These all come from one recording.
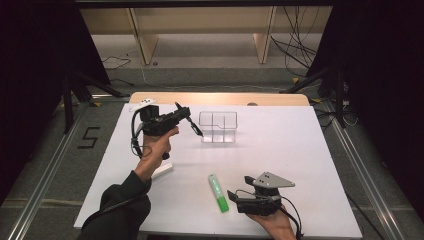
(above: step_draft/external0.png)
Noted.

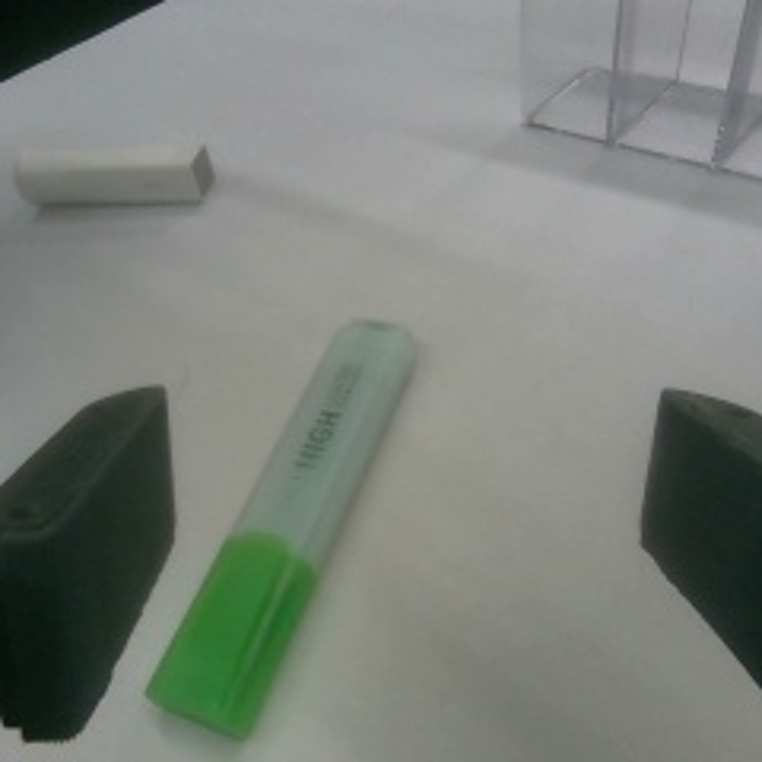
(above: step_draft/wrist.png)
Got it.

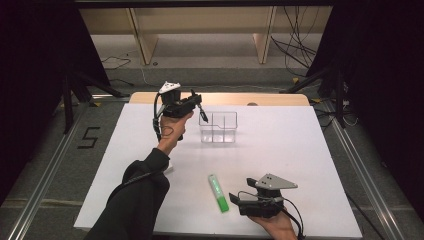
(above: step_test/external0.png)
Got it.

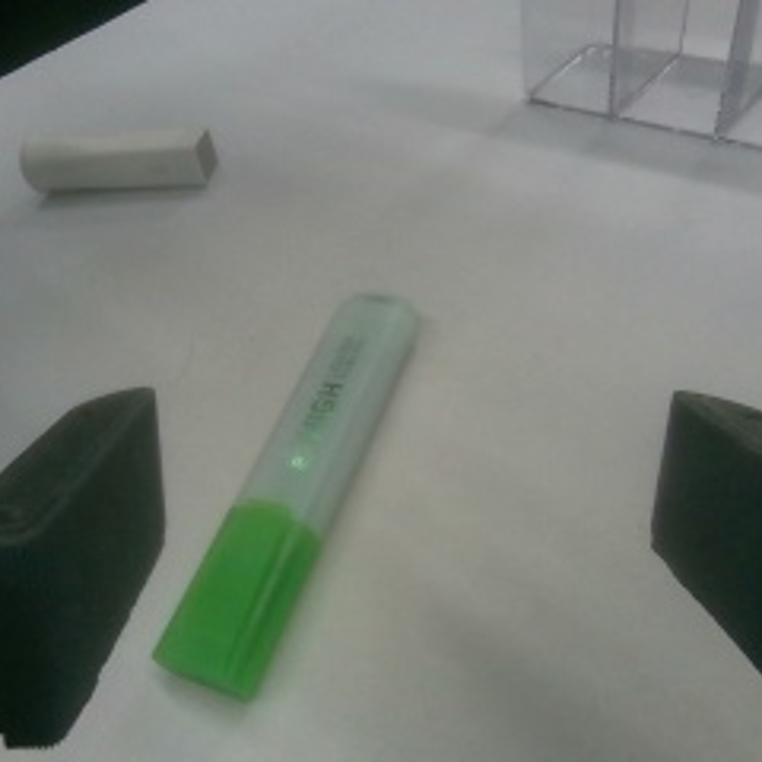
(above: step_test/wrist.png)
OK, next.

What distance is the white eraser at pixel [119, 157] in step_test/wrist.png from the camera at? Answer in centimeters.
30.3

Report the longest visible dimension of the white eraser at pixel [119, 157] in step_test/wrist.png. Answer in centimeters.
9.3

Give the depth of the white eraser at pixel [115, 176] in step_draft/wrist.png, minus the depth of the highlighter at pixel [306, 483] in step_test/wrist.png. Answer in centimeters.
13.2

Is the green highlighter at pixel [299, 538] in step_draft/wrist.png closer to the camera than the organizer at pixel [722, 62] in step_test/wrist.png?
Yes

